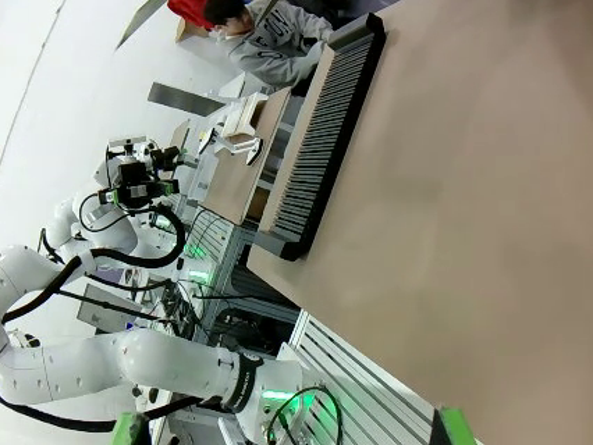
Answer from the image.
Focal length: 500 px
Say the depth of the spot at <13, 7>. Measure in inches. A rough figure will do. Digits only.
170
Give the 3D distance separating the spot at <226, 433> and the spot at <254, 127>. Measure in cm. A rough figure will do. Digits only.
148
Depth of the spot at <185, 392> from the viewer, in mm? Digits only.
928
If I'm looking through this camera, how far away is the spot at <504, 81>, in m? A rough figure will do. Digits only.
0.54
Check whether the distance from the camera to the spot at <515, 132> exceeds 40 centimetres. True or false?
True
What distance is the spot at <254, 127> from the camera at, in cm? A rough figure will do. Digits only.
228
